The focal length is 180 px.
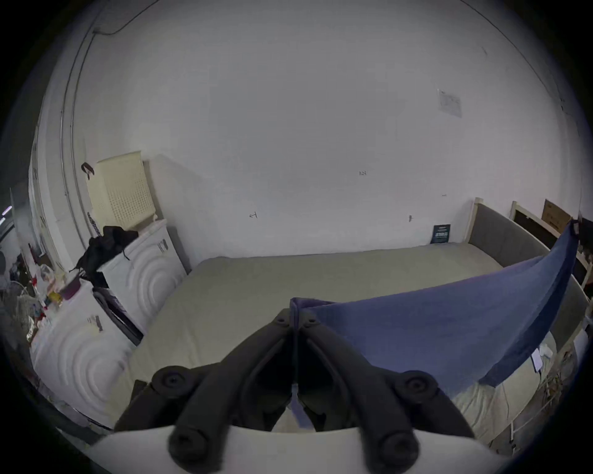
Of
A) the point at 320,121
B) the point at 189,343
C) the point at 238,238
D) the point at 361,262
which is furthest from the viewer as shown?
the point at 238,238

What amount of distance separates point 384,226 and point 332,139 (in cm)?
60.9

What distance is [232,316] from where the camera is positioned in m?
0.68

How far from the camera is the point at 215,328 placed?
2.023 ft

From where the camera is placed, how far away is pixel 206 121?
2.524ft

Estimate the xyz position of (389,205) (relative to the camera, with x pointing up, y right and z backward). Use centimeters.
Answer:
(19.7, 55.5, -95.2)

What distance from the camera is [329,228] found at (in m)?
1.04

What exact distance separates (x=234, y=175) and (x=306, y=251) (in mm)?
641

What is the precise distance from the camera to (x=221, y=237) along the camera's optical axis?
1.11m

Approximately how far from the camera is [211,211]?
3.374 ft

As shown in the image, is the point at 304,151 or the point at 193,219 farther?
the point at 193,219

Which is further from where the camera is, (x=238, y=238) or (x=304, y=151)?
(x=238, y=238)

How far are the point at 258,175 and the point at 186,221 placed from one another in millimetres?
622

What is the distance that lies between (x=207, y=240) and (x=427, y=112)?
1663mm

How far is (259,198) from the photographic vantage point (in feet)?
3.22

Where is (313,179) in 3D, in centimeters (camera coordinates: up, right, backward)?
(31.6, 9.0, -91.8)

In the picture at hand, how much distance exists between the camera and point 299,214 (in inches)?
39.85

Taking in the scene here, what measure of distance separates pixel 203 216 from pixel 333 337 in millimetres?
1173

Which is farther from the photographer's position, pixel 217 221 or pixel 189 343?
pixel 217 221

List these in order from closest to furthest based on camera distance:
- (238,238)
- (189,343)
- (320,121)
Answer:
(189,343) → (320,121) → (238,238)

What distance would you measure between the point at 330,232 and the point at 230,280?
0.65 meters

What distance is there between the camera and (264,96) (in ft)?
2.34

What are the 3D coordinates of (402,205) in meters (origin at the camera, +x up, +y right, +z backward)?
(0.197, 0.654, -0.948)
